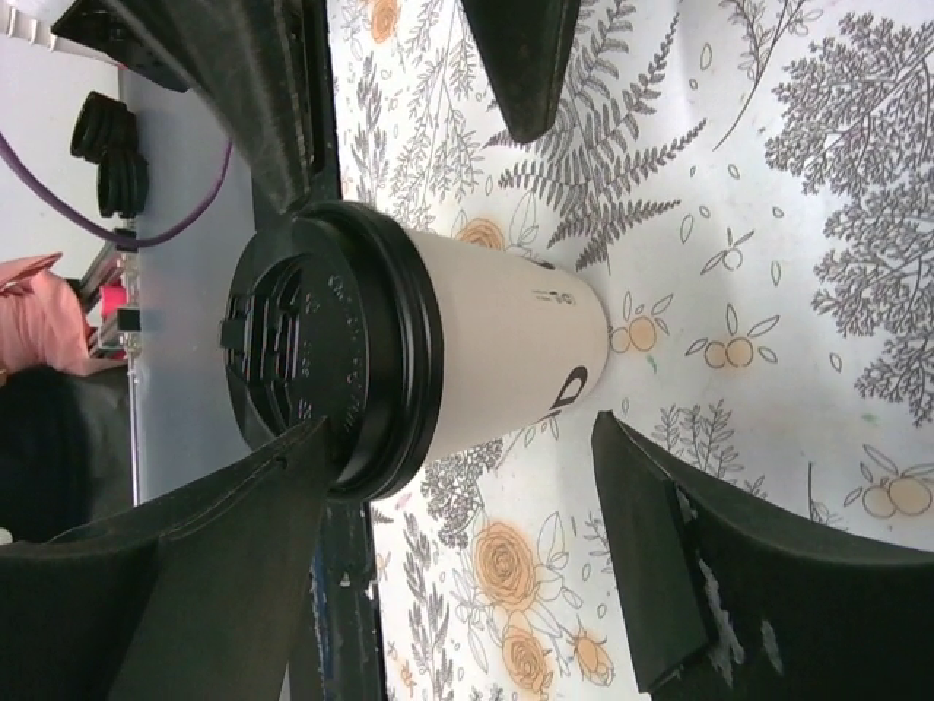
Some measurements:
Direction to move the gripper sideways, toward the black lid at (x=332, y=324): left.
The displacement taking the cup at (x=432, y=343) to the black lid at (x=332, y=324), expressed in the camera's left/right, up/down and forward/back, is 3 centimeters left, 1 centimeter up and 1 centimeter forward.
